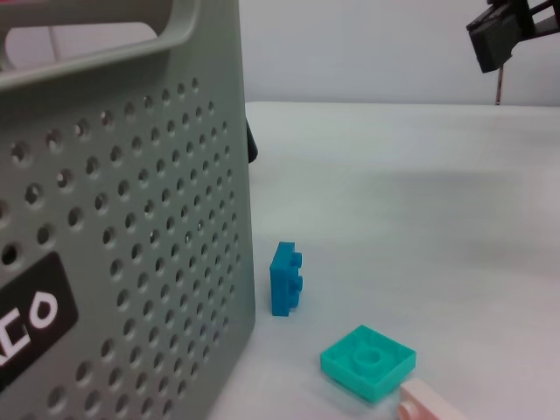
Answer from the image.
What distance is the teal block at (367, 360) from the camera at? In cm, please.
24.5 cm

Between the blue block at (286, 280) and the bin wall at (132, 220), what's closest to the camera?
the bin wall

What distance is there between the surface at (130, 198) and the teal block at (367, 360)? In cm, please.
14.2 cm

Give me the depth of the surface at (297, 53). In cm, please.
78.9 cm

